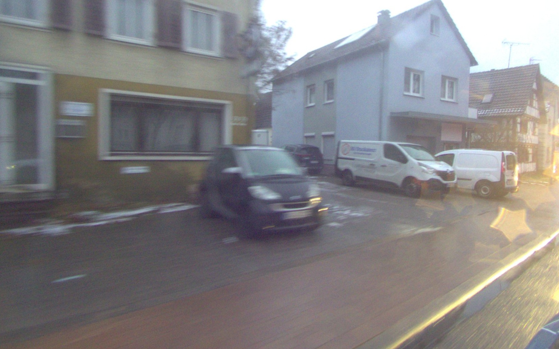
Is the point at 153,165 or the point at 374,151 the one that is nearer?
the point at 153,165

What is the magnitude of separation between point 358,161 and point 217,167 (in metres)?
8.53

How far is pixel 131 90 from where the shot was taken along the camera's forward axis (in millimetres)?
8087

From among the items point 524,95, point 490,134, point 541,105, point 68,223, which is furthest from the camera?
point 541,105

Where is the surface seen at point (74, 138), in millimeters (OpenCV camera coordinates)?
(-4634, -793, 7615)

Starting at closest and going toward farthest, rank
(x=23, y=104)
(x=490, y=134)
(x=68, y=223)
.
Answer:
1. (x=68, y=223)
2. (x=23, y=104)
3. (x=490, y=134)

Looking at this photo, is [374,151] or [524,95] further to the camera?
[524,95]

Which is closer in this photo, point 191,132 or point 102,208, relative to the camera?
point 102,208

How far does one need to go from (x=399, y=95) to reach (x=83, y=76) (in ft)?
42.6

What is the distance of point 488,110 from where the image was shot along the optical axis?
2600 cm

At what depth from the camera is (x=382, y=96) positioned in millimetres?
15512

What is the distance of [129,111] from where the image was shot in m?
8.37

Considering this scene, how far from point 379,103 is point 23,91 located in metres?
13.5

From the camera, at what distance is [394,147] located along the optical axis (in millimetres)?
12580

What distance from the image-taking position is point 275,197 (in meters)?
5.62

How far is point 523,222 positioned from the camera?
26.5 ft

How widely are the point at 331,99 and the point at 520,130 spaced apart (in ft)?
52.6

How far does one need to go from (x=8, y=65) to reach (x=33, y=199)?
8.90 ft

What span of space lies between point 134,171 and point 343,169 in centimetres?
888

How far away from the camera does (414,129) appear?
1632 centimetres

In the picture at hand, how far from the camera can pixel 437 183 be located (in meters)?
11.4

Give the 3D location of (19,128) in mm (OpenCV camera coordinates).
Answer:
(-6403, -1100, 8304)

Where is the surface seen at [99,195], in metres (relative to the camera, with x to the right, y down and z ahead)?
(-4.21, 0.46, 7.92)
